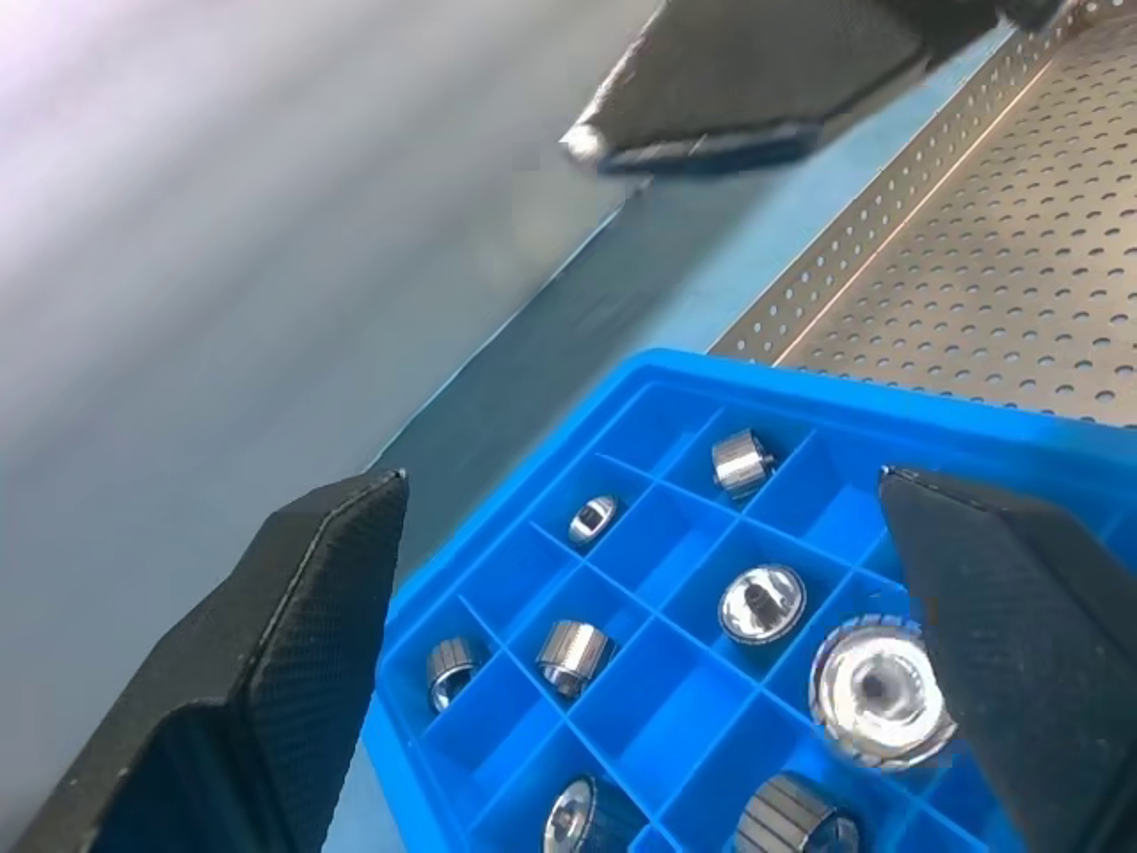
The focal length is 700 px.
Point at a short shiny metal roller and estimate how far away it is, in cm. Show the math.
Pixel: (874, 692)
Endpoints: (848, 623), (902, 770)
Size in the image = sqrt((902 - 848)^2 + (770 - 623)^2) = 157 px
Physical size: about 4.7 cm
Depth = focal length * physical size / size in the image = 700 * 4.7 / 157 = 21.0 cm
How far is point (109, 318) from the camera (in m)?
0.482
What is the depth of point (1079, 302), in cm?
31.8
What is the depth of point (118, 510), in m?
0.509
